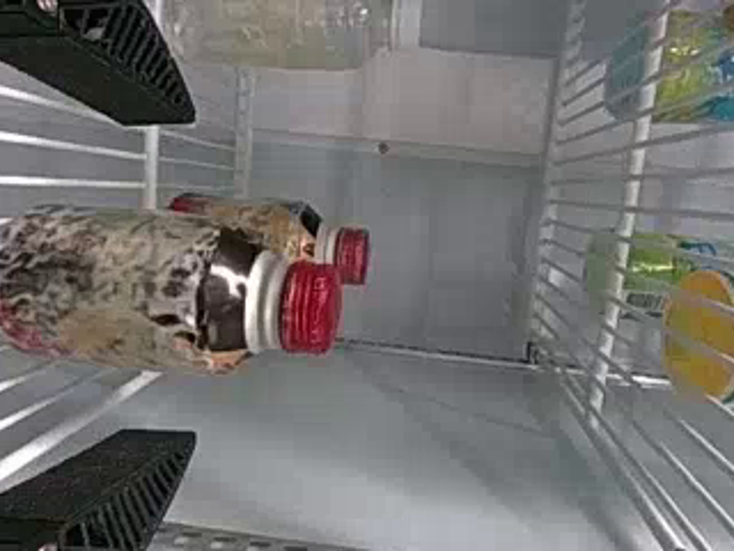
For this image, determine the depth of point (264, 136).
From the viewpoint of this photo, point (264, 136) is 47.6 cm away.
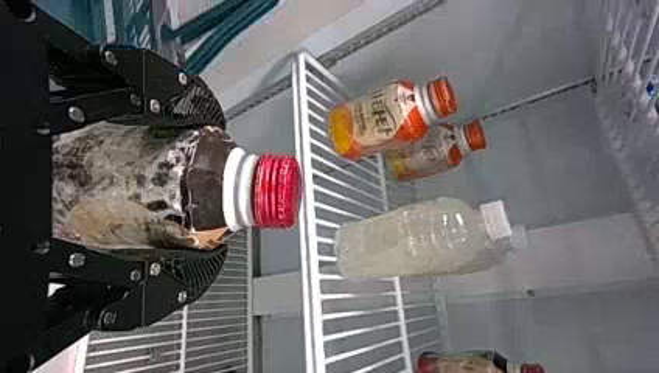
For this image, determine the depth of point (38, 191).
From the viewpoint of this photo, point (38, 191) is 8.6 cm away.
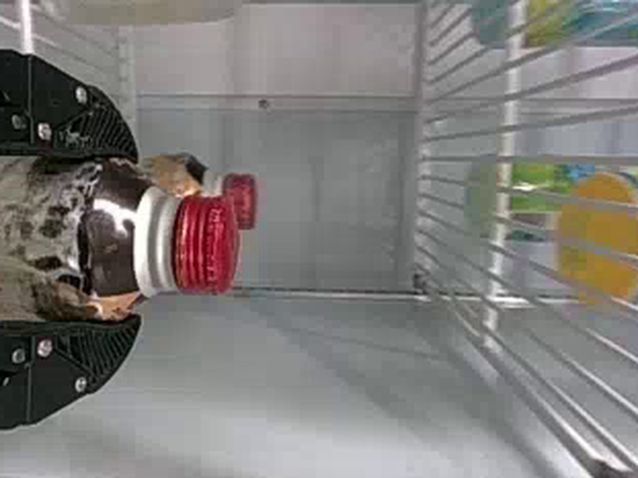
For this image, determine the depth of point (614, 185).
From the viewpoint of this photo, point (614, 185) is 18.0 cm away.
